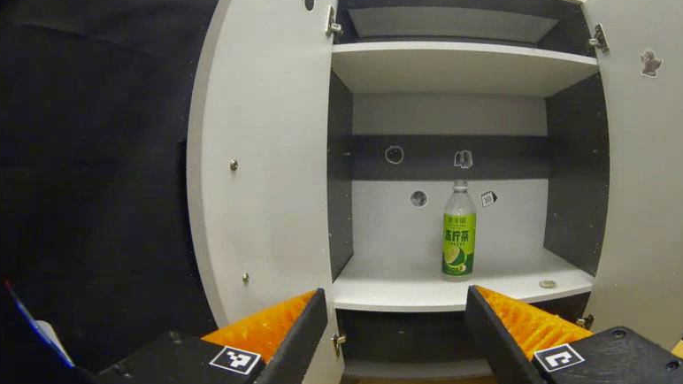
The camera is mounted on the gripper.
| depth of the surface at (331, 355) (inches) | 17.1 |
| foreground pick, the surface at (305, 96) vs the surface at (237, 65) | surface at (237, 65) |
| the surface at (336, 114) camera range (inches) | 20.9 |
